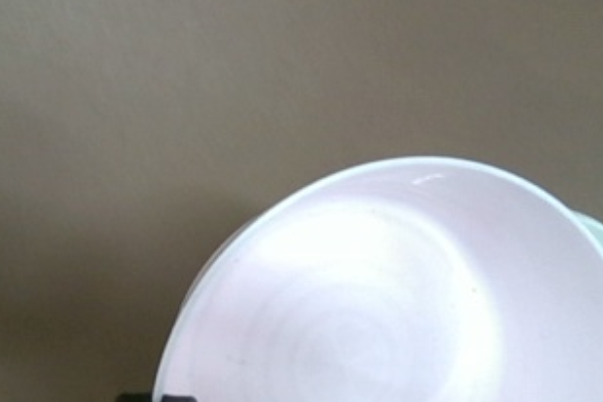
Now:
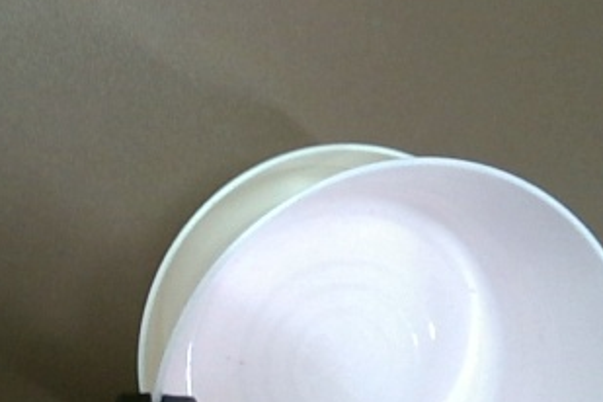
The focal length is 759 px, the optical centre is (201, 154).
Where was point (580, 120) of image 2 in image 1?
out of view
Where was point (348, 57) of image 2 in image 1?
[476, 130]
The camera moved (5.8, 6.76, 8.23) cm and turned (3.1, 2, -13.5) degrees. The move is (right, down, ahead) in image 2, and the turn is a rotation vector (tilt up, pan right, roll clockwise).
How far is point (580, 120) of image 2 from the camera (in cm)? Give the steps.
Same point in image 1: out of view, so can't triangulate
Depth by eye ~ 27.4 cm
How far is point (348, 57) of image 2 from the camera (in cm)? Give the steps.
Same point in image 1: (476, 130)
Lens distortion: small
With the camera's turn undone = (476, 130) rotated by (-3.1, -2, 13.5) degrees = (440, 232)
Parallax in y = 232 - 57 = 175 px
Pixels from centre = 232 - 154 = 78 px
Depth = (focal length * move down - pixels from centre * move ahead) / parallax = (759 * 6.76 - 78 * 8.23) / 175 = (5130.84 - 641.94) / 175 = 4488.9 / 175 = 25.7 cm
